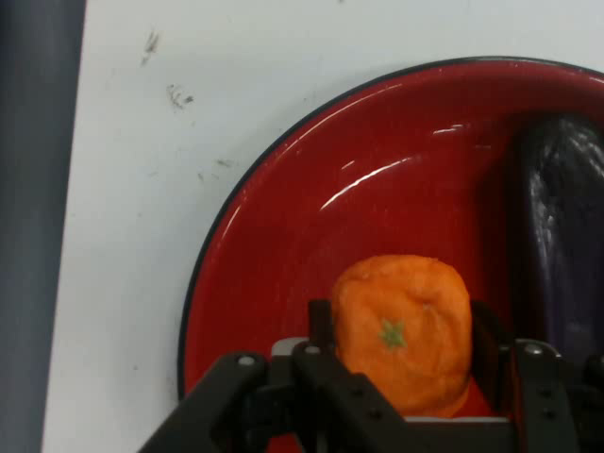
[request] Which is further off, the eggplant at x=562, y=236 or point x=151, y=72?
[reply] point x=151, y=72
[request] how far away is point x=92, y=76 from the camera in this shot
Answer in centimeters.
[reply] 31.2 centimeters
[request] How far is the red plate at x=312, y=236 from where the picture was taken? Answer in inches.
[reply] 10.6 inches
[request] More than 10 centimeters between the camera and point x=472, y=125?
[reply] yes
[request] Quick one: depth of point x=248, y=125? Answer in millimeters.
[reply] 291 millimeters
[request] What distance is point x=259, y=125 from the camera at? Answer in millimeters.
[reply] 290 millimeters
